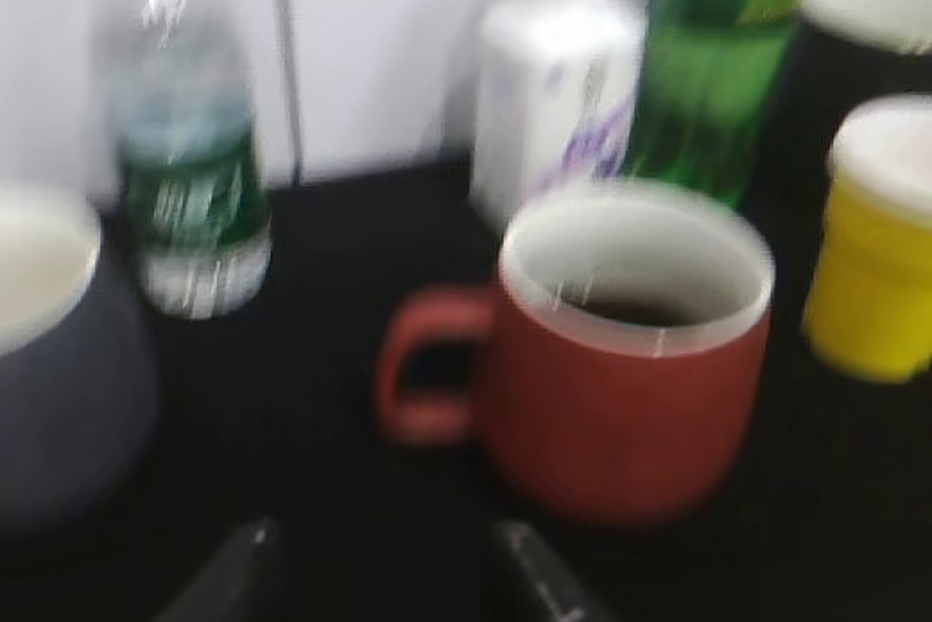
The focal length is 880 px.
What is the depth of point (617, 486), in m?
0.27
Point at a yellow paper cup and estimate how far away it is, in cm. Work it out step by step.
Position in the image: (875, 237)
Edge pixels: (867, 103), (867, 379)
Size in pixels = 379 - 103 = 276 px
Actual size ≈ 10.3 cm
Depth = focal length · actual size / size in pixels = 880 · 10.3 / 276 = 32.8 cm
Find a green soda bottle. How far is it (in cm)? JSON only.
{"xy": [716, 56], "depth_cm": 36.5}
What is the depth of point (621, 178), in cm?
41.1
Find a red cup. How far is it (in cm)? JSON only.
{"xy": [619, 370], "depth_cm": 24.2}
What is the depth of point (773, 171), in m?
0.44
